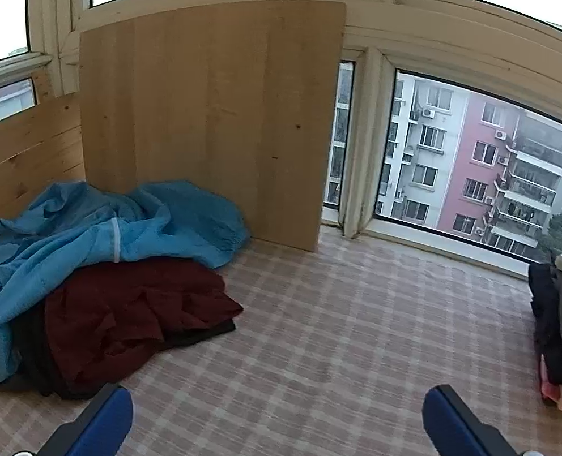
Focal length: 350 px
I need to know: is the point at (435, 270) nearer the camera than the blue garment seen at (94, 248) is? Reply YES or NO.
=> NO.
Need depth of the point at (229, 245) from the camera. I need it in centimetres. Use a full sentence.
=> The point at (229, 245) is at a depth of 57.0 centimetres.
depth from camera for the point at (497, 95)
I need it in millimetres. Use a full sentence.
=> The distance from the camera to the point at (497, 95) is 442 millimetres.
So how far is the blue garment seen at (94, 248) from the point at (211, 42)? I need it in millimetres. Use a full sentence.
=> As the crow flies, the blue garment seen at (94, 248) to the point at (211, 42) is 367 millimetres.
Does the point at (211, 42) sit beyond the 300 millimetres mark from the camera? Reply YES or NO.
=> YES.
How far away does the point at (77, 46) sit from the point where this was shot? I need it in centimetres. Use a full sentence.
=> The estimated depth of the point at (77, 46) from the camera is 63.2 centimetres.
